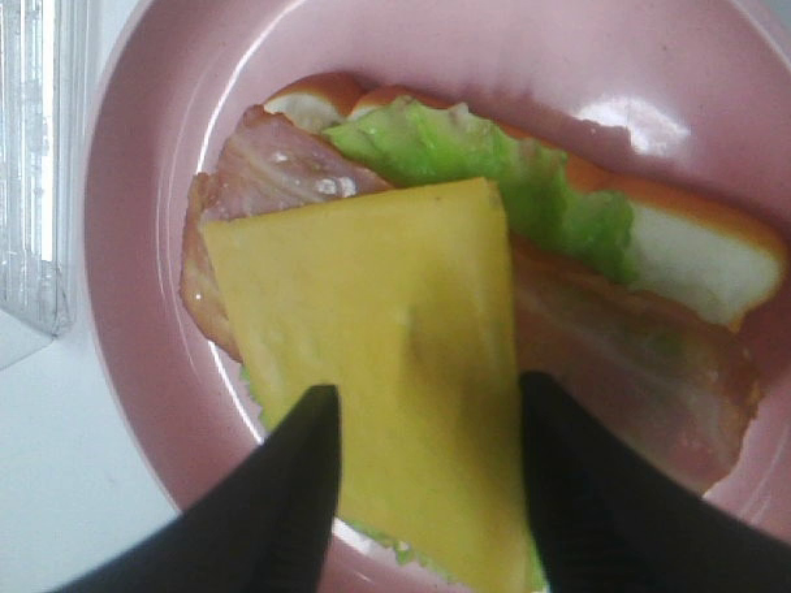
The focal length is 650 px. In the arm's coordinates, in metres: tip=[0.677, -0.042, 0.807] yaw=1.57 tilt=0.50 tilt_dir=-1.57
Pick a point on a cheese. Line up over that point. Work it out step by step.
Cheese: at (377, 294)
Spot straight below the gripper: (429, 413)
Offset right in the image ≈ -0.014 m
Offset up in the image ≈ 0.020 m
Image right, in the arm's axes = (cos(yaw), sin(yaw)) = (cos(1.57), sin(1.57)) = (0.001, 1.000)
Image up, in the arm's axes = (-sin(yaw), cos(yaw)) = (-1.000, 0.001)
Move = offset right × image right + offset up × image up = -0.014 × (0.001, 1.000) + 0.020 × (-1.000, 0.001) = (-0.020, -0.014) m
New position = tip + move = (0.677, -0.042) + (-0.020, -0.014) = (0.657, -0.056) m
Length of the move = √((-0.020)² + (-0.014)²) = 0.024 m
Lined up already (within 0.02 m)? 0.024 ≥ 0.02, so no
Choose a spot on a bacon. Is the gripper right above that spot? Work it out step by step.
Bacon: at (666, 379)
Spot straight below the gripper: (429, 413)
Offset right in the image ≈ 0.039 m
Offset up in the image ≈ 0.007 m
Image right, in the arm's axes = (cos(yaw), sin(yaw)) = (cos(1.57), sin(1.57)) = (0.001, 1.000)
Image up, in the arm's axes = (-sin(yaw), cos(yaw)) = (-1.000, 0.001)
Move = offset right × image right + offset up × image up = 0.039 × (0.001, 1.000) + 0.007 × (-1.000, 0.001) = (-0.007, 0.039) m
New position = tip + move = (0.677, -0.042) + (-0.007, 0.039) = (0.670, -0.003) m
Length of the move = √((-0.007)² + 0.039²) = 0.040 m
Lined up (within 0.02 m)? 0.040 ≥ 0.02, so no
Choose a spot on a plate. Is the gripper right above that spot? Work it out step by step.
Plate: at (660, 73)
Spot straight below the gripper: (429, 413)
Offset right in the image ≈ 0.026 m
Offset up in the image ≈ 0.061 m
Image right, in the arm's axes = (cos(yaw), sin(yaw)) = (cos(1.57), sin(1.57)) = (0.001, 1.000)
Image up, in the arm's axes = (-sin(yaw), cos(yaw)) = (-1.000, 0.001)
Move = offset right × image right + offset up × image up = 0.026 × (0.001, 1.000) + 0.061 × (-1.000, 0.001) = (-0.061, 0.026) m
New position = tip + move = (0.677, -0.042) + (-0.061, 0.026) = (0.616, -0.016) m
Length of the move = √((-0.061)² + 0.026²) = 0.066 m
Lined up (within 0.02 m)? 0.066 ≥ 0.02, so no
